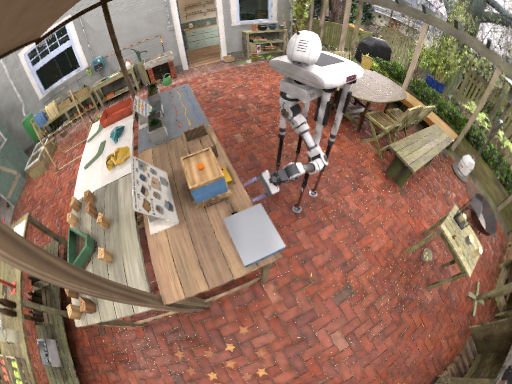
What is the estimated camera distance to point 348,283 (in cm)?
157.0

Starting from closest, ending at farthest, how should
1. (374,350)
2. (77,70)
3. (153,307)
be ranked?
1. (153,307)
2. (374,350)
3. (77,70)

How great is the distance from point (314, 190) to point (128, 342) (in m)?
2.494

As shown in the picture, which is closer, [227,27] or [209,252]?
[209,252]

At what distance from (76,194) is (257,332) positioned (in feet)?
6.367

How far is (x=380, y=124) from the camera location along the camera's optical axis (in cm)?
221.1

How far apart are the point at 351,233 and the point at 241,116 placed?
7.675 ft

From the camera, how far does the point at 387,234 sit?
1.818m

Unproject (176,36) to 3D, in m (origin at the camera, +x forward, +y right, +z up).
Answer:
(3.635, -2.015, 3.940)

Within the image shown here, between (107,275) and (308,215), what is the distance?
183.2cm

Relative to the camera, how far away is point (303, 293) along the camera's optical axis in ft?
5.097

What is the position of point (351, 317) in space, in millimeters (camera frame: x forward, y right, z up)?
(1383, 858, -1127)

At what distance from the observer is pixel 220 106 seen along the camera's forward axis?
10.526ft

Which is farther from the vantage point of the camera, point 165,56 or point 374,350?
point 165,56

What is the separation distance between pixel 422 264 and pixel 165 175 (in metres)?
2.687

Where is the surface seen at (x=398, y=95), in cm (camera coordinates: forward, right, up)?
(227.5, 223.4, 151.3)

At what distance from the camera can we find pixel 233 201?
45.01 inches

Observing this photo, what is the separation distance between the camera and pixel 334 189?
85.34 inches

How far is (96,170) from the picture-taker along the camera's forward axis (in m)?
1.341

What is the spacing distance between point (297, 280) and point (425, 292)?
151.7cm

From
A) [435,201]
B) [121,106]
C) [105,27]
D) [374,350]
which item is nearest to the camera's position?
[374,350]

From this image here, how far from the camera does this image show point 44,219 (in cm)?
194.1

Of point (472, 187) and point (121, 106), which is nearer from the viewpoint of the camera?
point (121, 106)
